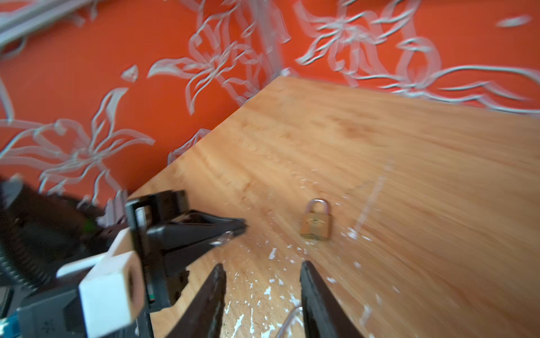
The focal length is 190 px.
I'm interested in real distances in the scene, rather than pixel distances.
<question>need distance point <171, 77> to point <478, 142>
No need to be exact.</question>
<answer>76 centimetres</answer>
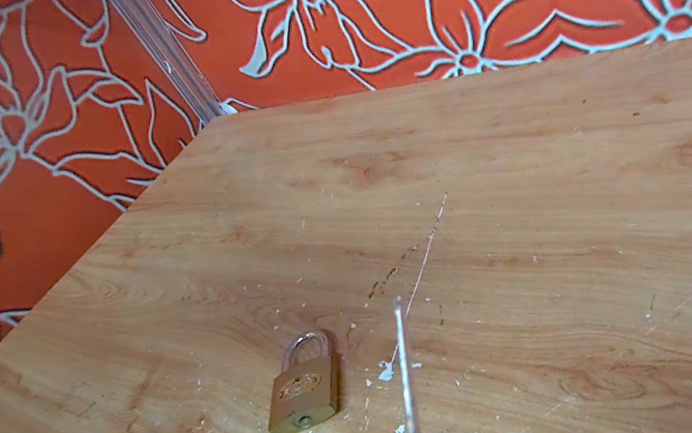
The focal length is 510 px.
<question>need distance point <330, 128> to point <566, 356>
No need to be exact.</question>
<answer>45 centimetres</answer>
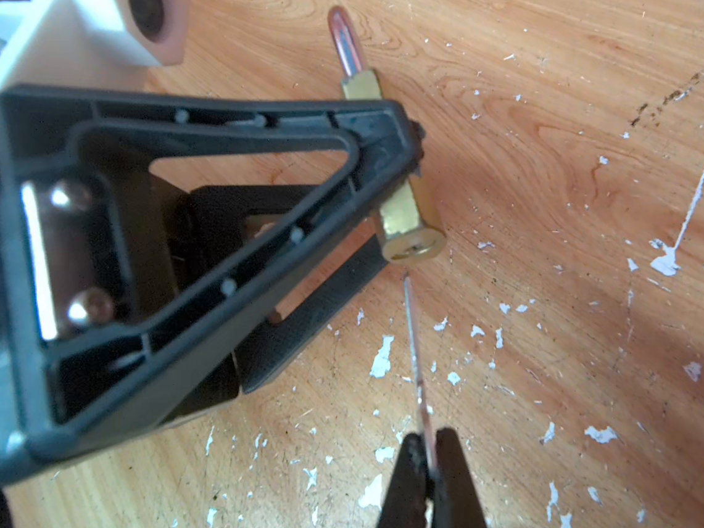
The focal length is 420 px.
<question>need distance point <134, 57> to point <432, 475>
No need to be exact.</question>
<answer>15 centimetres</answer>
